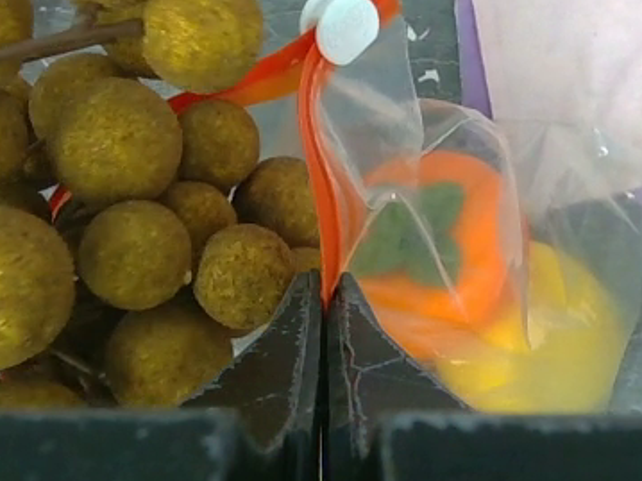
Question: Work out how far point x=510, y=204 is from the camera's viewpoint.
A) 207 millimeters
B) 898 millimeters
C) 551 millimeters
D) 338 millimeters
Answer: D

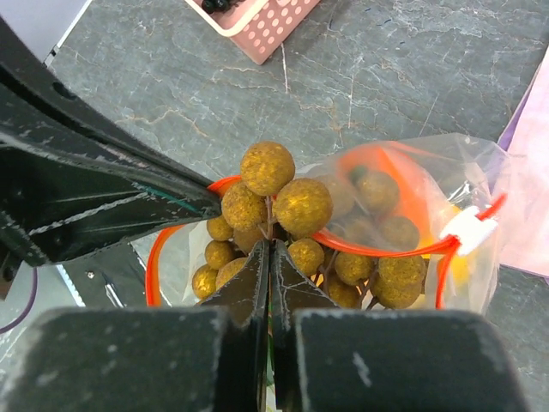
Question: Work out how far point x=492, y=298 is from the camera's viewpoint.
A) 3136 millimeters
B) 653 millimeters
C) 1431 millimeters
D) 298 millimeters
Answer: D

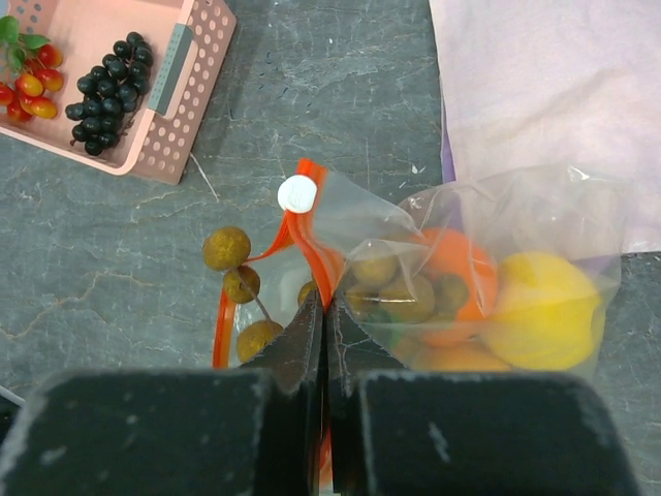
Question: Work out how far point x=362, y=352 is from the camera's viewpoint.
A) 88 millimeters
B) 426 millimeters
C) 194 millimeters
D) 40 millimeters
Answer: A

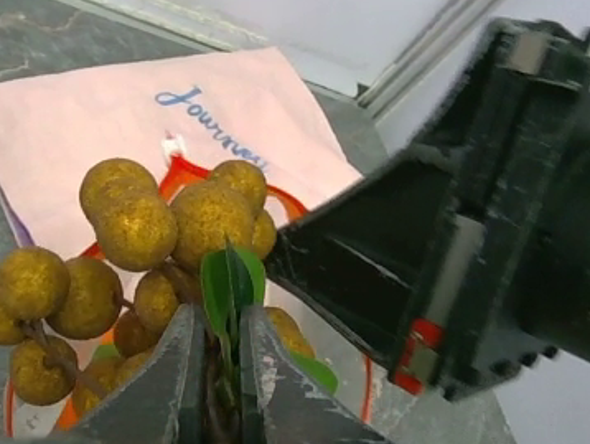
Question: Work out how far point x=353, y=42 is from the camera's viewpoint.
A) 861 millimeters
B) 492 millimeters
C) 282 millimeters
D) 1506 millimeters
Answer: A

